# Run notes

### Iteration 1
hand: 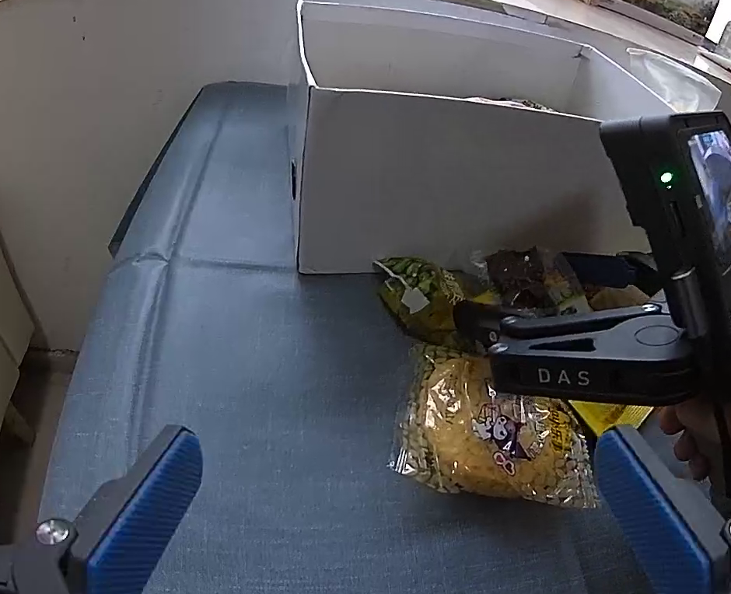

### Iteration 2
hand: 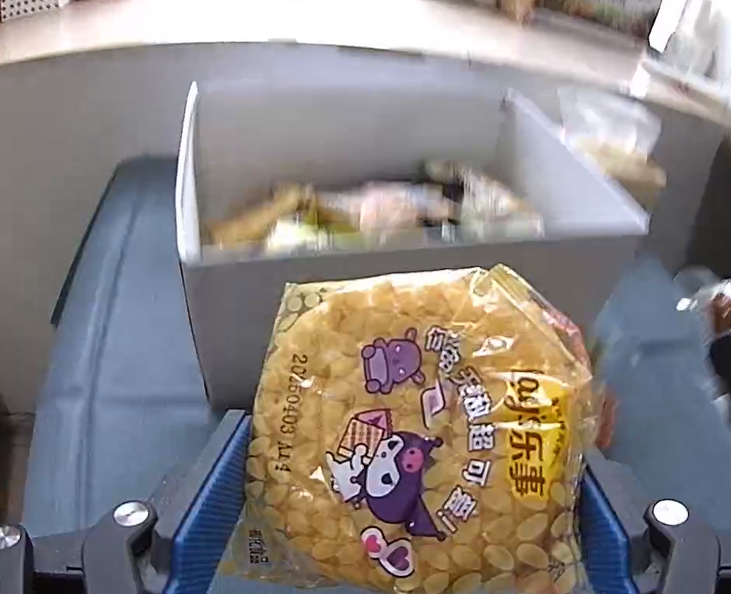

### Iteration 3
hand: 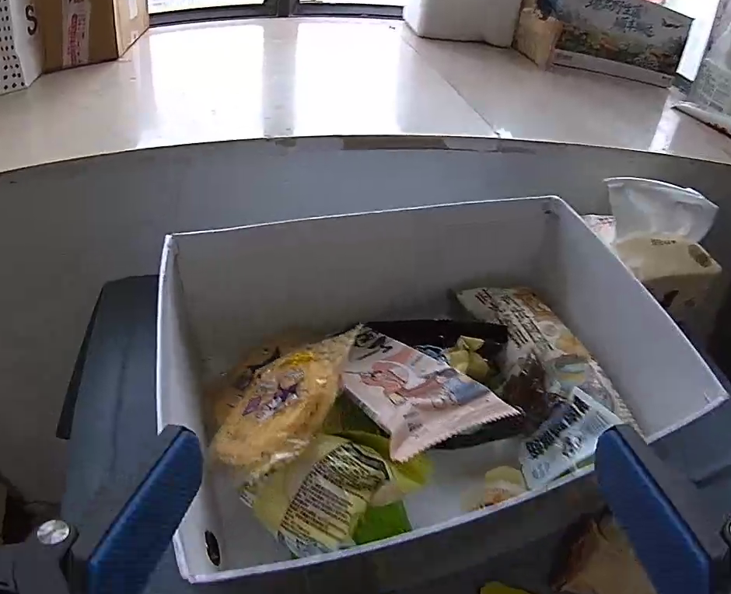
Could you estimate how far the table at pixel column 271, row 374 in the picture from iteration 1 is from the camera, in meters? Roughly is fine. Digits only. 0.24
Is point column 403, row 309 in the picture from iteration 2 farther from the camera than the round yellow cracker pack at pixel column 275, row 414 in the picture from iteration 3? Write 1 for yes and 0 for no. 0
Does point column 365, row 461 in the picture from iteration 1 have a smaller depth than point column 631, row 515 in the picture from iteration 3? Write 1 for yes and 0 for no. 0
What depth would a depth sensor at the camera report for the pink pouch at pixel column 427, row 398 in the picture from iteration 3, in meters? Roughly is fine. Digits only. 0.24
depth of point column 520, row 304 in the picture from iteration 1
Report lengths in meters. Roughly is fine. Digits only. 0.26
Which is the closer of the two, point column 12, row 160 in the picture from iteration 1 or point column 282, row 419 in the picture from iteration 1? point column 282, row 419 in the picture from iteration 1
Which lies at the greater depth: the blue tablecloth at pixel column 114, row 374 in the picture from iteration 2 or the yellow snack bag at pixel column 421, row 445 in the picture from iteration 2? blue tablecloth
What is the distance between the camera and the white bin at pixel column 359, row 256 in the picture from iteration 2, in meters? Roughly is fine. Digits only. 0.22
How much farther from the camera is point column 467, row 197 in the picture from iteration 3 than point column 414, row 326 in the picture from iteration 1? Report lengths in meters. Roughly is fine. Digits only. 0.17
